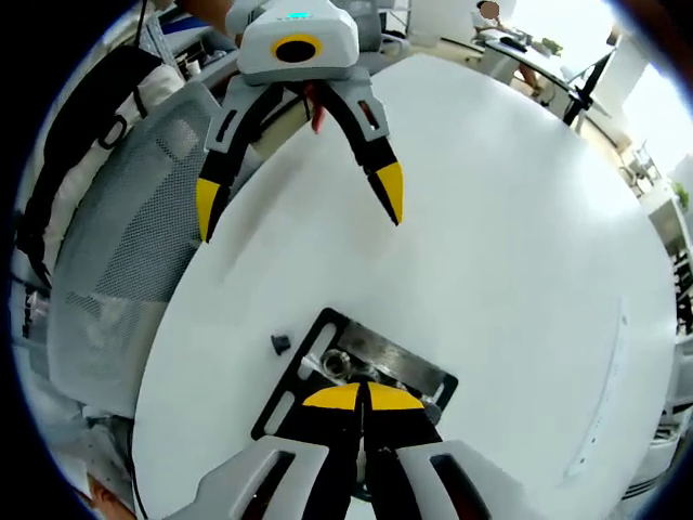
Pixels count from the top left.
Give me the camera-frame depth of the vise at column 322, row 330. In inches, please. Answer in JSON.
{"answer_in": 7.8}
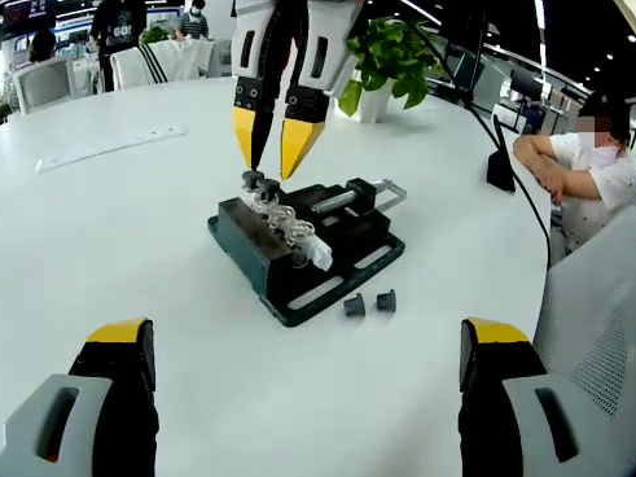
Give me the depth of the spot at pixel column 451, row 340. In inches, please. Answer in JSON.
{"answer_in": 7.9}
